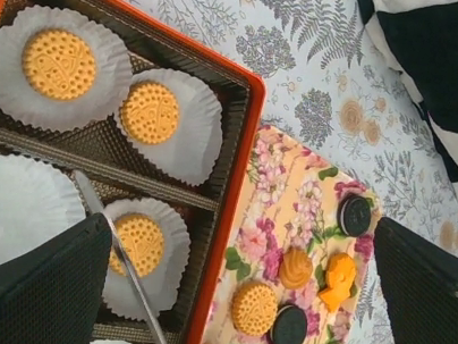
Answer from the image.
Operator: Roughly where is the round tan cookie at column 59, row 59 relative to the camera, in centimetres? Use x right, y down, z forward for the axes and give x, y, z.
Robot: (-13.0, -7.0, 33.1)
